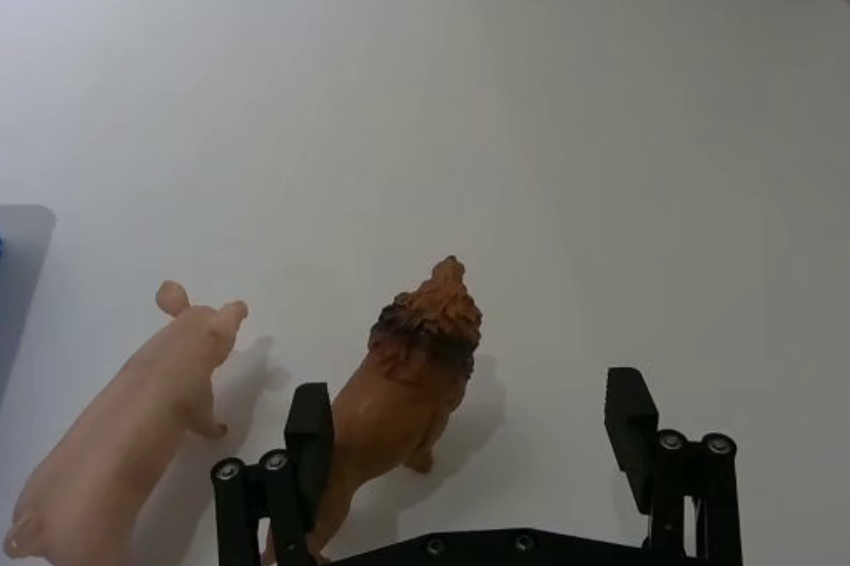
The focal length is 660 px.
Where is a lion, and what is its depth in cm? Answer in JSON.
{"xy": [404, 396], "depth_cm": 18.6}
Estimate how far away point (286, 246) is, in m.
0.296
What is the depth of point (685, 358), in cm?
26.6
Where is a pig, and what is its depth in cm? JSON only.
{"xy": [127, 453], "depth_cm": 18.1}
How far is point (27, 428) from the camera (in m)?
0.233
